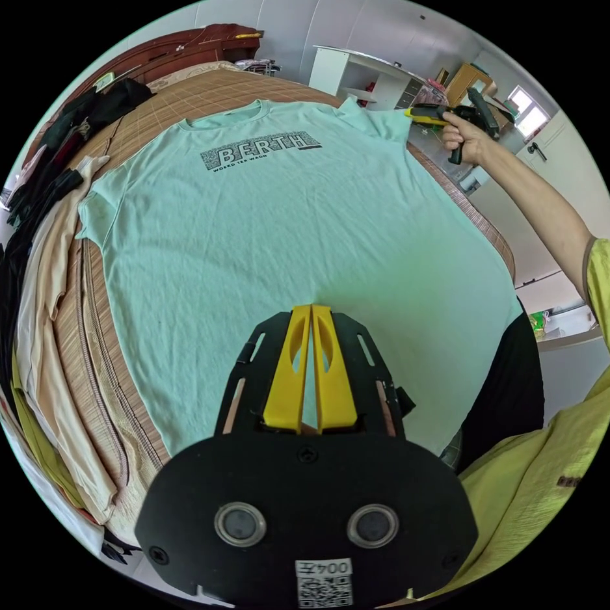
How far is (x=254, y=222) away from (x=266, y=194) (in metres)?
0.057

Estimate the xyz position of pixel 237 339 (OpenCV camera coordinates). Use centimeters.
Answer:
(-7.0, 3.6, 18.2)

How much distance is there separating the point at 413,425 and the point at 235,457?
8.59 inches

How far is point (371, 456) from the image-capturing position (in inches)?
1.67

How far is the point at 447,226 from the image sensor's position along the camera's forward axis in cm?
28.2

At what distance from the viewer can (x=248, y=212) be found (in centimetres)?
23.0

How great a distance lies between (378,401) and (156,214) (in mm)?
343

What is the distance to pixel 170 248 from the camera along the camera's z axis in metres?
0.199

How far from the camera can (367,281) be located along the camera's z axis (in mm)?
220

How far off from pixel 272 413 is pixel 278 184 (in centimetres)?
29.9

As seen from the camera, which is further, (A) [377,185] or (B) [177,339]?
(A) [377,185]

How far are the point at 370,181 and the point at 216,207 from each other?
0.876 feet

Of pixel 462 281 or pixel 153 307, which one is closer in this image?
pixel 153 307

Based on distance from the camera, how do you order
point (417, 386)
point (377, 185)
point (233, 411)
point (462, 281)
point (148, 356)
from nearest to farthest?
1. point (233, 411)
2. point (148, 356)
3. point (417, 386)
4. point (462, 281)
5. point (377, 185)

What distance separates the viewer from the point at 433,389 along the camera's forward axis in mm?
184

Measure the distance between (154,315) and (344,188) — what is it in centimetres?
32.9

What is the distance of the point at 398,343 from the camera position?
7.84 inches

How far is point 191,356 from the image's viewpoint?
0.170 m

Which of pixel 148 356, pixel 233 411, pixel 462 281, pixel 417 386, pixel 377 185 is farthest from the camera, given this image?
pixel 377 185

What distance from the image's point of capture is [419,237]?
0.849 feet

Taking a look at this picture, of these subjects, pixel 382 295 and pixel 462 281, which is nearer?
pixel 382 295

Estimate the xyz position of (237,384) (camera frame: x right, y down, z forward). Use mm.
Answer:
(-29, 33, 71)

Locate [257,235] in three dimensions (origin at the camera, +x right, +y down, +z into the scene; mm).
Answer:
(-61, -88, 222)
